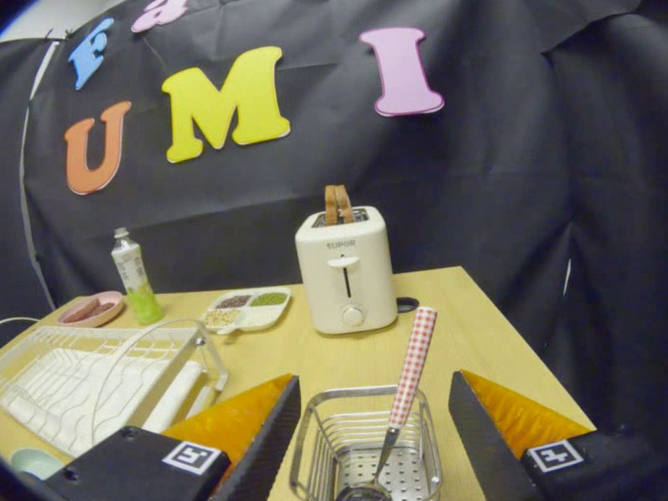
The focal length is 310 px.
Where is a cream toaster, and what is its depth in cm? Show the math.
Position in the image: (342, 248)
Endpoints: (302, 277), (390, 264)
Span in pixels = sqrt((390 - 302)^2 + (277 - 264)^2) = 89 px
Physical span: about 11.4 cm
Depth = focal length * physical span / span in pixels = 310 * 11.4 / 89 = 39.7 cm
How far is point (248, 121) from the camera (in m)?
0.612
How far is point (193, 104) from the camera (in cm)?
58.3
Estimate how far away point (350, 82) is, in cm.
59.7
